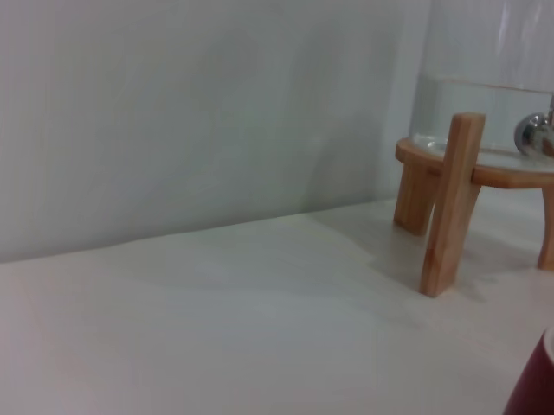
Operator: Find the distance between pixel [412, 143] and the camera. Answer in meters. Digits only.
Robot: 0.460
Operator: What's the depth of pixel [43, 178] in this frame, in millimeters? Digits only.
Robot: 409
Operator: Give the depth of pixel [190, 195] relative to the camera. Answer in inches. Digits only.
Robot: 19.4
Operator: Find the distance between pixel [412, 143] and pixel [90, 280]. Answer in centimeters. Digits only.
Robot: 28.7
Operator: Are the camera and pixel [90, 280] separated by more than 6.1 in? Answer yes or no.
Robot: yes
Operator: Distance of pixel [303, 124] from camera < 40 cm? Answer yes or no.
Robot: no
